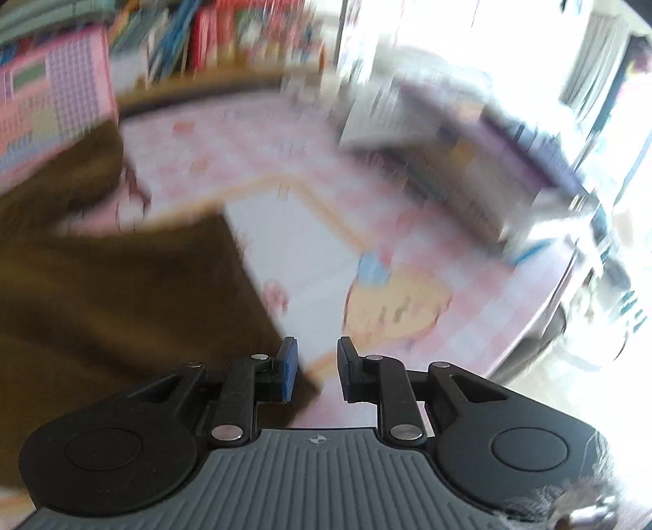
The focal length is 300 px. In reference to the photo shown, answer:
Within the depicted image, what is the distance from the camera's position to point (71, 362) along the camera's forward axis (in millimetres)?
139

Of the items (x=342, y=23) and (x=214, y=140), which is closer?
(x=214, y=140)

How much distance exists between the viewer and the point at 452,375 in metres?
0.080

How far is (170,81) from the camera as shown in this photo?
46.2 cm

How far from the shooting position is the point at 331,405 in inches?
6.88

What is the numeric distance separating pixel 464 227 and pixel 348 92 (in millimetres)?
276

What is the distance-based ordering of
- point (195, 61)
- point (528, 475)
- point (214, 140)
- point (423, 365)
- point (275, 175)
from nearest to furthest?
point (528, 475), point (423, 365), point (275, 175), point (214, 140), point (195, 61)

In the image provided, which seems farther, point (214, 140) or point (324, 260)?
point (214, 140)

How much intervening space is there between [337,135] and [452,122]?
192 mm

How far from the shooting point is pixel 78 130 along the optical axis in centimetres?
35.1

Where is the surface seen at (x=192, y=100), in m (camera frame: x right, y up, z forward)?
(-0.237, 0.330, 0.486)

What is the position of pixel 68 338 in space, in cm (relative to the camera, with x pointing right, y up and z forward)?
(-17.1, -4.7, 15.5)

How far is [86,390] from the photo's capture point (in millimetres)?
132

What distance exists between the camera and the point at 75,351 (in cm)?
15.2

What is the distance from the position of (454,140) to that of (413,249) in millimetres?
125

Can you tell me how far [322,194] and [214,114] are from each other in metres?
0.280

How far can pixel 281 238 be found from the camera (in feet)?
0.863

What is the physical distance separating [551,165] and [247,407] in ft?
0.990

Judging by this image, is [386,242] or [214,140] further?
[214,140]

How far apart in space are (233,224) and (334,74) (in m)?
0.390

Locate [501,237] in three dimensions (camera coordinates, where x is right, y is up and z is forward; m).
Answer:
(0.181, 0.033, 0.256)

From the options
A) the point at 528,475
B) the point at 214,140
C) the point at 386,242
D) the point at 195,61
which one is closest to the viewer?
the point at 528,475

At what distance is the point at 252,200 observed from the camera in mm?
294
